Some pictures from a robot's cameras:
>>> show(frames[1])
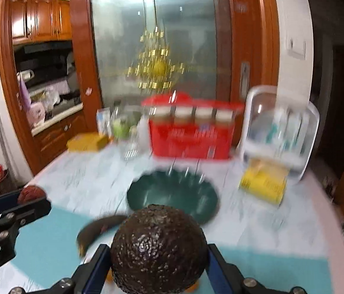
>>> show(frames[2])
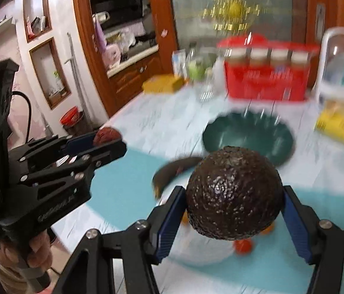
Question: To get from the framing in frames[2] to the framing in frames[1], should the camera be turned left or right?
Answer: Right

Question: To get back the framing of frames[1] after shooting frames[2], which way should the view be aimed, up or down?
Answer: Up

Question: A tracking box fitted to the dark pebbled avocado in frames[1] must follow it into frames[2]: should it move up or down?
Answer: Up

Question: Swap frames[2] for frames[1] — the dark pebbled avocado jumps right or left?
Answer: Left

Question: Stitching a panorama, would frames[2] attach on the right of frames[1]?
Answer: No

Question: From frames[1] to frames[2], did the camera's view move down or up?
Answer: Down

